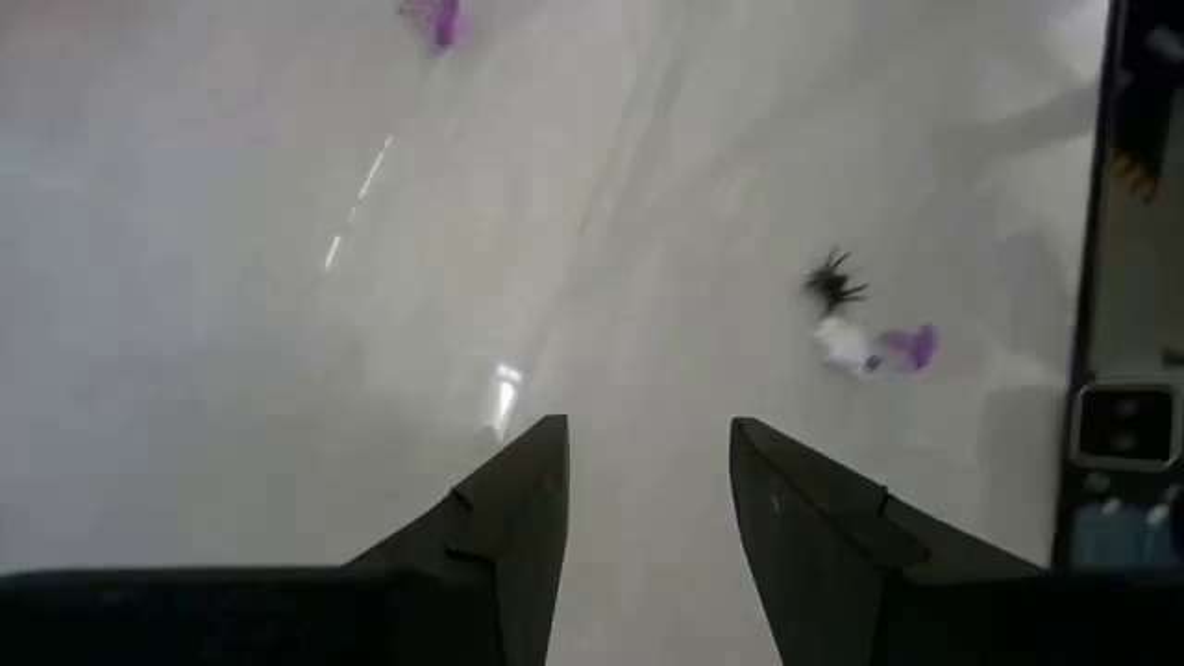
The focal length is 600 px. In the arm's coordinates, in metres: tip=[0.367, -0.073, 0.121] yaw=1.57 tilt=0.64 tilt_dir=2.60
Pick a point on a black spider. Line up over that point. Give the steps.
Black spider: pixel (837, 280)
Going straight down, the gripper lands at: (508, 448)
Offset right in the picture: about 0.155 m
Offset up in the picture: about 0.078 m
Picture right, in the arm's axes = (cos(yaw), sin(yaw)) = (cos(1.57), sin(1.57)) = (0.001, 1.000)
Picture up, in the arm's axes = (-sin(yaw), cos(yaw)) = (-1.000, 0.001)
Move = offset right * picture right + offset up * picture up = 0.155 * (0.001, 1.000) + 0.078 * (-1.000, 0.001) = (-0.078, 0.155) m
New position = tip + move = (0.367, -0.073) + (-0.078, 0.155) = (0.289, 0.082) m
Length of the move = sqrt((-0.078)^2 + 0.155^2) = 0.174 m
Lined up to begin with (within 0.02 m)? 0.174 >= 0.02, so no
